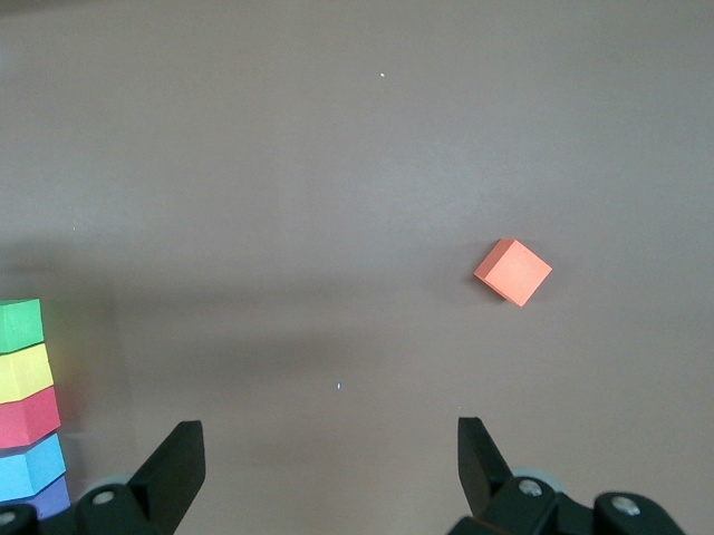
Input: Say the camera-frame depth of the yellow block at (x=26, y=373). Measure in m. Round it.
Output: 0.57 meters.
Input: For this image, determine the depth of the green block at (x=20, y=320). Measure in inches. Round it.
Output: 23 inches.
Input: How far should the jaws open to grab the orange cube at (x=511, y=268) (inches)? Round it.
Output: 3 inches.
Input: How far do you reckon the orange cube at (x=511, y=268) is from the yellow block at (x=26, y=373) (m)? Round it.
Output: 0.65 meters.
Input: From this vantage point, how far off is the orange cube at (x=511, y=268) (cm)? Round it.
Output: 53 centimeters.
